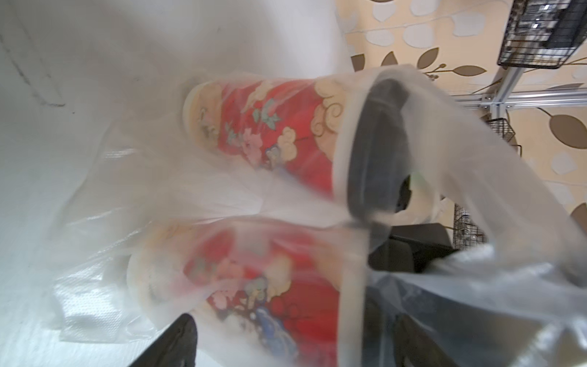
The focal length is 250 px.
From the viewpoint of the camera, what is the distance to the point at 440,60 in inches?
26.81

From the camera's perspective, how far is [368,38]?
25.94 inches

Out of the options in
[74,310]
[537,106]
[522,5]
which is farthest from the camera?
[537,106]

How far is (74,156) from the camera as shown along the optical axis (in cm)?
15.2

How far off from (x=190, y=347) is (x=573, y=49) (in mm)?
601

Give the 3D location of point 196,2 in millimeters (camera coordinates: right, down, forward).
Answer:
(-87, -152, 222)

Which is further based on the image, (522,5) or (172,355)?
(522,5)

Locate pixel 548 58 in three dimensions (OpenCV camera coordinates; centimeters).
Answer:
(41.8, -19.1, 39.6)

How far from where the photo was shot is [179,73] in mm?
212

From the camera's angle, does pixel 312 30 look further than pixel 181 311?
Yes

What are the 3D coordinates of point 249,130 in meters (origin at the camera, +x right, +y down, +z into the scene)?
(-0.029, -0.033, 0.165)

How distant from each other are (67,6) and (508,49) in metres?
0.580

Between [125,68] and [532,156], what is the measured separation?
3.141ft

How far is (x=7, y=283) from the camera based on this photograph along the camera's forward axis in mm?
130

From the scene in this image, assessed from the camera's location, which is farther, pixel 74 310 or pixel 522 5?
pixel 522 5

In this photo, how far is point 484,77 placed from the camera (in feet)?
2.299

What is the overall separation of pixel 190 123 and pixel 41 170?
99mm

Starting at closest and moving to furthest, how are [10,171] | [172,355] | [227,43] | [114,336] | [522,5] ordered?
[172,355], [10,171], [114,336], [227,43], [522,5]

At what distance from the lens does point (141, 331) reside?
19.6cm

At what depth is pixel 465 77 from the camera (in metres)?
0.716

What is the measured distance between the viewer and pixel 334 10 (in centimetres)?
54.6

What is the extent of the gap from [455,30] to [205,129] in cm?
67.1

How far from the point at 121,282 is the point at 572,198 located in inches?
38.98
